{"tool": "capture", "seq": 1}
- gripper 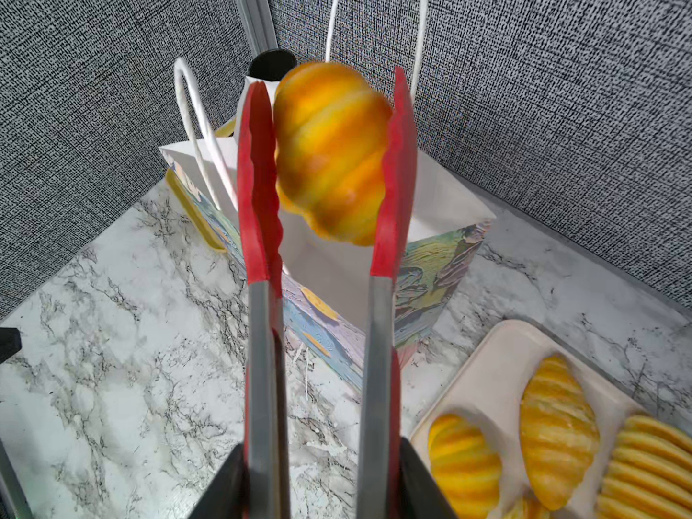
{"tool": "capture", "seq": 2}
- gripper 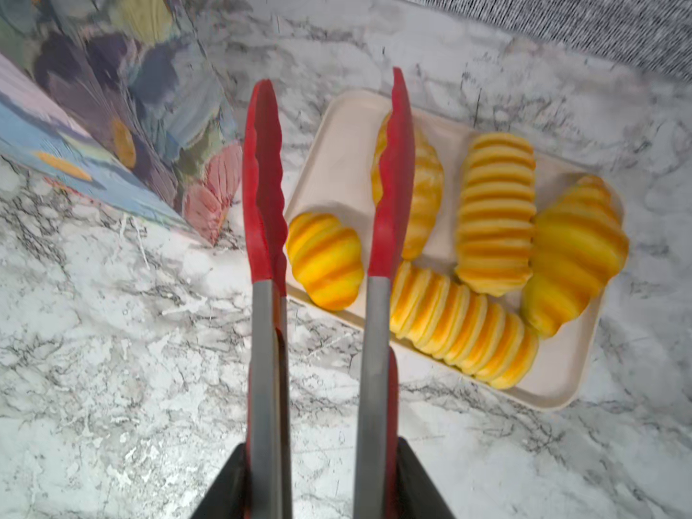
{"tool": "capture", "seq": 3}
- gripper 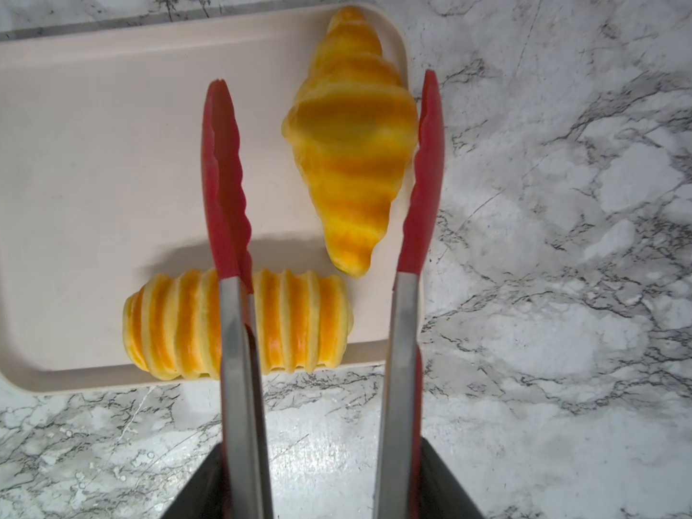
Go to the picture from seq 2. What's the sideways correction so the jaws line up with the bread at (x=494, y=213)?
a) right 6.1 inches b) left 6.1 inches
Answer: a)
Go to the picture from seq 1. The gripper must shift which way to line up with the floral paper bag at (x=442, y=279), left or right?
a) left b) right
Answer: b)
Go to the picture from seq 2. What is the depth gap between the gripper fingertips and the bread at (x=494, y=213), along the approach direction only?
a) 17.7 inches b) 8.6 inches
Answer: b)
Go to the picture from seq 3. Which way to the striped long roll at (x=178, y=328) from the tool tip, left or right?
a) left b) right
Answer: a)
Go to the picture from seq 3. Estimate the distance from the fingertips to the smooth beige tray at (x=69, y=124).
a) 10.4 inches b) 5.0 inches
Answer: a)
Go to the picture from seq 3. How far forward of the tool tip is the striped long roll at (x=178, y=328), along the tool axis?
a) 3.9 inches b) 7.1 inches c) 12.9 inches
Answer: a)
